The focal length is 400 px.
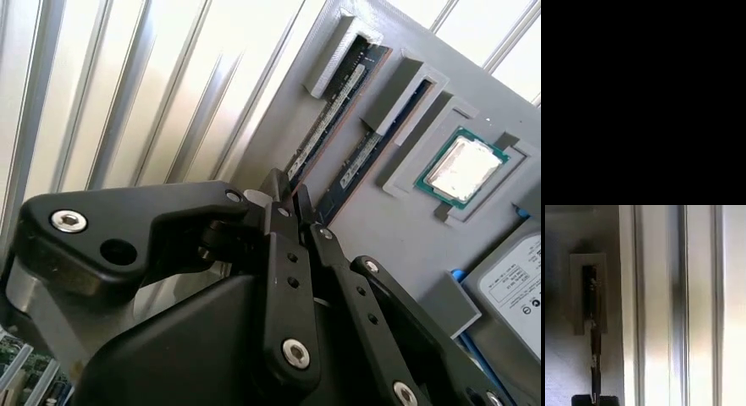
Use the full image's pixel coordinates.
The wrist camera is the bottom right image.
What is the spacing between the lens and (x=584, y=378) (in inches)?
7.71

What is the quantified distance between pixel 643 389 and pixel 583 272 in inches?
2.85

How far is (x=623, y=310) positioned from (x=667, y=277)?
0.027m

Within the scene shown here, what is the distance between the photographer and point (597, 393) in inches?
6.71

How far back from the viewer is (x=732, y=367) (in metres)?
0.215

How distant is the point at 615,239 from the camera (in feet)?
0.627

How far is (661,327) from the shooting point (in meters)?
0.204

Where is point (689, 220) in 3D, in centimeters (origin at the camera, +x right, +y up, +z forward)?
(2.1, 4.1, 20.0)

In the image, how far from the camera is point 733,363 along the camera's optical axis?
0.214 m

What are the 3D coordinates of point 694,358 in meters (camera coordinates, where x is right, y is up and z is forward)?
(0.024, -0.026, 0.210)

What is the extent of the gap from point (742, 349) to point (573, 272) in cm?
9.6

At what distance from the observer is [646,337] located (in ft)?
0.667

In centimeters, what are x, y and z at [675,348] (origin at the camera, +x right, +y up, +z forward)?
(1.4, -2.1, 20.7)

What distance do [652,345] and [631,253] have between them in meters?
0.047

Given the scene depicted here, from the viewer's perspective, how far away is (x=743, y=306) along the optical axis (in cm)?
21.1

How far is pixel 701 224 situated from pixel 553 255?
2.89 inches

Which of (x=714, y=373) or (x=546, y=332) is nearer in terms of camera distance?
(x=546, y=332)

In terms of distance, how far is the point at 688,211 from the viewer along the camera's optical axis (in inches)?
7.84
